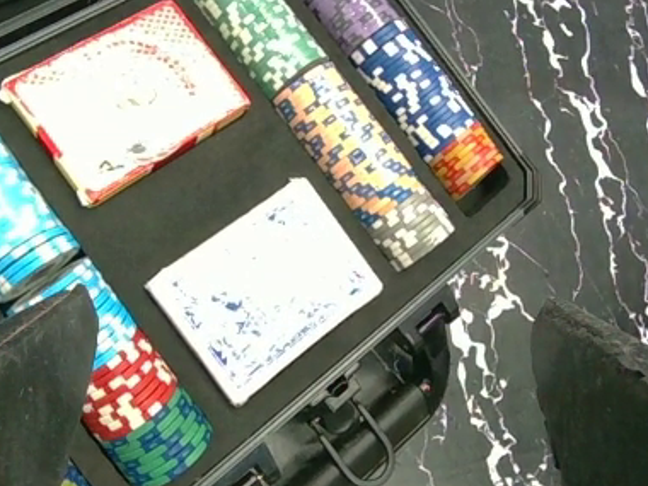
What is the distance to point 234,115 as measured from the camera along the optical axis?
13.65 inches

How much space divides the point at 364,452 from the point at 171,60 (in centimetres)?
21.0

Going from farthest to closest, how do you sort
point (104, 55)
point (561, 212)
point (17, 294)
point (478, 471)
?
point (561, 212) → point (478, 471) → point (104, 55) → point (17, 294)

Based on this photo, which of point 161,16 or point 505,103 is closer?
point 161,16

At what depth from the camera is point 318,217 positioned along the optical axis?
0.348 metres

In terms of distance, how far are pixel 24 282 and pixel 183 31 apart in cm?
13.8

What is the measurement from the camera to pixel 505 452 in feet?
1.369

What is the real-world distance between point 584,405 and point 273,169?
0.248 m

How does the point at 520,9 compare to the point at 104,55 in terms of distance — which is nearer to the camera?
the point at 104,55

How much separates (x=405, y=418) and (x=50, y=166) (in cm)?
21.1

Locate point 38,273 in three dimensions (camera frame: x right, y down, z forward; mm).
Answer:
(-115, 12, 297)

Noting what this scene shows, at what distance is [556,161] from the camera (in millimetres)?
480

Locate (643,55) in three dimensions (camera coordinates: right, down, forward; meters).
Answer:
(0.232, -0.136, 0.531)

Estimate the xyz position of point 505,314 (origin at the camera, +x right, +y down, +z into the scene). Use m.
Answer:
(0.108, 0.042, 0.439)

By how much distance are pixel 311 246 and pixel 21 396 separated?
9.19 inches

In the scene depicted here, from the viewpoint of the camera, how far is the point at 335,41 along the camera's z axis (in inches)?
14.99

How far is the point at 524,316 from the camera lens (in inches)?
17.45

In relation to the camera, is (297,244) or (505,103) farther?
(505,103)

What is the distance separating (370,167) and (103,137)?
124 mm

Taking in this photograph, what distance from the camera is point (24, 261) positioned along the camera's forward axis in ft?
0.952

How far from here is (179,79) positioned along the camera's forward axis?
1.114ft

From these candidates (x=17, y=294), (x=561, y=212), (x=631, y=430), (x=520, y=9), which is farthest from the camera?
(x=520, y=9)

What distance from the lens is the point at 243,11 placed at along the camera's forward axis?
0.353 meters
